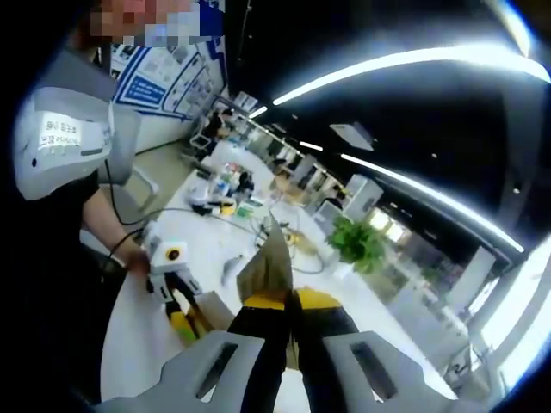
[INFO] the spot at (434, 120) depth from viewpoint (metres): 1.75
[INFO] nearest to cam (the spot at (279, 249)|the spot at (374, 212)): spot at (279, 249)
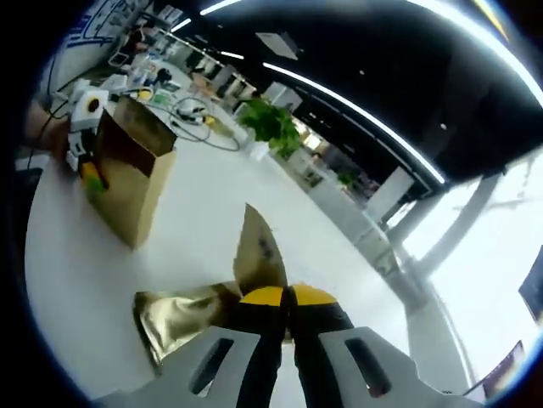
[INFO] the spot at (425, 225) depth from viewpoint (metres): 2.84
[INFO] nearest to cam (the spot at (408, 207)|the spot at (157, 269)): spot at (157, 269)
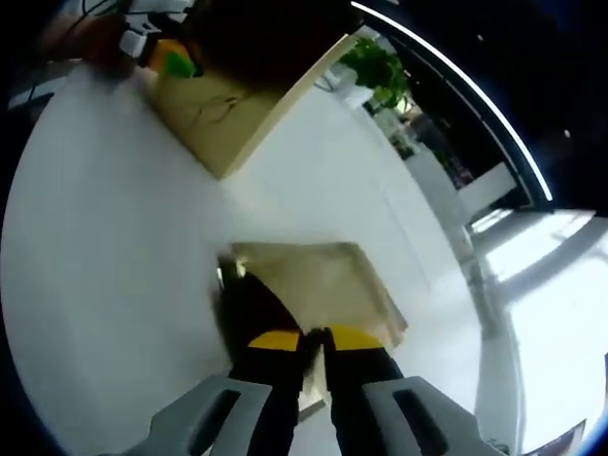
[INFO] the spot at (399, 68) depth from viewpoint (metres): 0.61
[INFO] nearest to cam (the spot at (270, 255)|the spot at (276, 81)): spot at (276, 81)
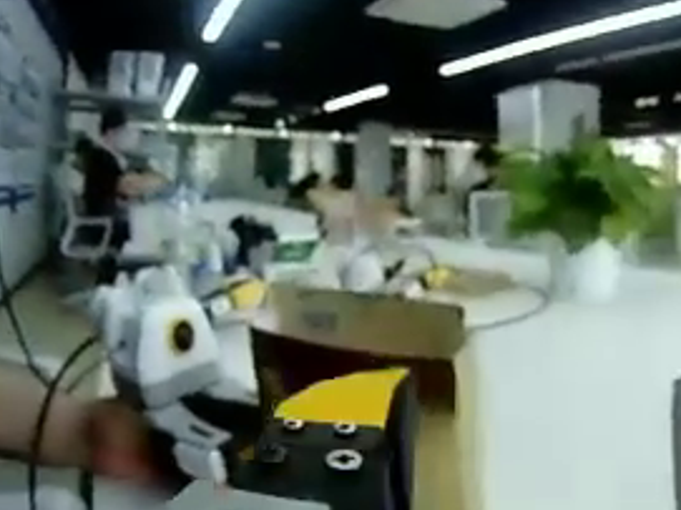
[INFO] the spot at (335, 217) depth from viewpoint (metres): 1.70
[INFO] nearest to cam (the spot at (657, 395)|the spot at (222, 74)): spot at (657, 395)
